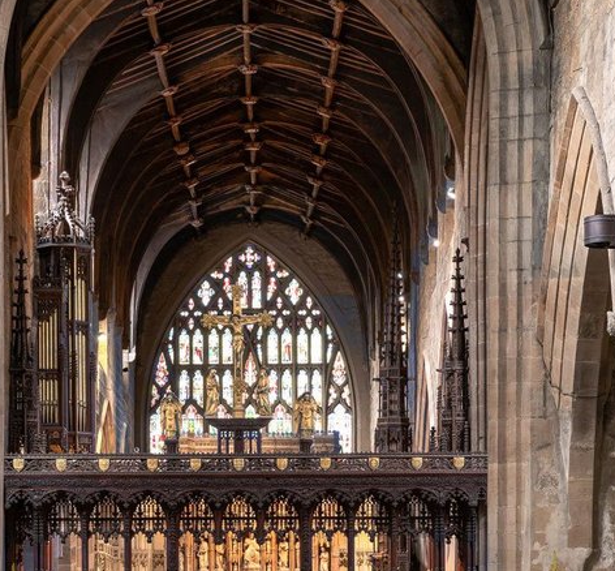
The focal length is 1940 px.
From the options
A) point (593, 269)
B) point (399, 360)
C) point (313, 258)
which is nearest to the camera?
point (593, 269)

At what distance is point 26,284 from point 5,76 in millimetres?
4345

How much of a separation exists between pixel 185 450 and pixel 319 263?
8.87 meters

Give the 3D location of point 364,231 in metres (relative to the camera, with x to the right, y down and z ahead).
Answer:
(1.23, -1.17, 42.17)

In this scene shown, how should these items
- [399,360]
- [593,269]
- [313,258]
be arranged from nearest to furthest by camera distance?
[593,269]
[399,360]
[313,258]

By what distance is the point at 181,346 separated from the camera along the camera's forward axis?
4816cm

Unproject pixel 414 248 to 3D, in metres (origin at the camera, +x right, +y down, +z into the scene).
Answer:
(1.98, -0.68, 35.92)

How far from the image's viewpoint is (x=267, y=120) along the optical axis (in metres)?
38.4

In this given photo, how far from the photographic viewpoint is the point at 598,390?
773 inches

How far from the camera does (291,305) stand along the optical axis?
48267 millimetres

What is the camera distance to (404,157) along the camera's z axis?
114ft

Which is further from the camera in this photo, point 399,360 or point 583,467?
point 399,360

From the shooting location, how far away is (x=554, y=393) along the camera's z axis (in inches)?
797

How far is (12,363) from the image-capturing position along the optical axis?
2270cm

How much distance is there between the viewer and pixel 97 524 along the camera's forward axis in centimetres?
2183

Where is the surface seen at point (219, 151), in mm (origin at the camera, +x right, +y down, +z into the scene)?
(-1834, -2782, 40522)

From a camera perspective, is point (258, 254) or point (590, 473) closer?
point (590, 473)

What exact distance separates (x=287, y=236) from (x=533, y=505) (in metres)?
27.3

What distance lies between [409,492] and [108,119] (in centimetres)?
1439

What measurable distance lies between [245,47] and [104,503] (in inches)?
499

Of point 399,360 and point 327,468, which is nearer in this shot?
point 327,468

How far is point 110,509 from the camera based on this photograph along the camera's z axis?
2490cm

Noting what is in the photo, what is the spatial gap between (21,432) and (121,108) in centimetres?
1240
